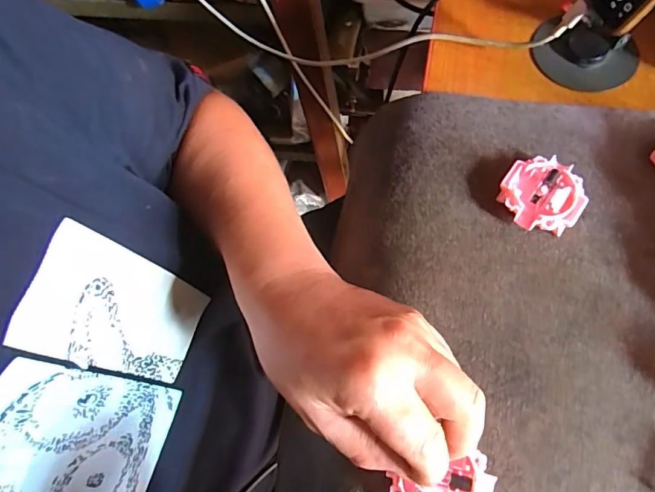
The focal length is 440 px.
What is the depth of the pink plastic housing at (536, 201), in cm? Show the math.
Edge pixels: (496, 198), (588, 199)
Physical size ≈ 6.2 cm
Size in the image = sqrt((588 - 496)^2 + (199 - 198)^2) = 92 px
Distance = focal length * physical size / size in the image = 440 * 6.2 / 92 = 29.7 cm
